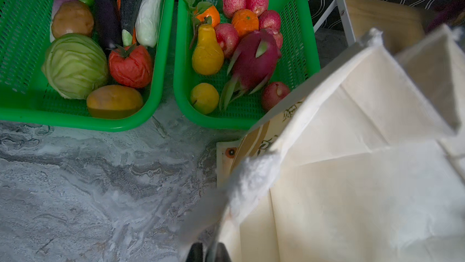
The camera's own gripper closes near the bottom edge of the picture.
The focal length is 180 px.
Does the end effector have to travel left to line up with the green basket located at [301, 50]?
nope
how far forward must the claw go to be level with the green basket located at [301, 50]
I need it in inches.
roughly 13.8 inches
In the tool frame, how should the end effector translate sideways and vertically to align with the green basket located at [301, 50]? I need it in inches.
right 7.5 inches, up 3.4 inches
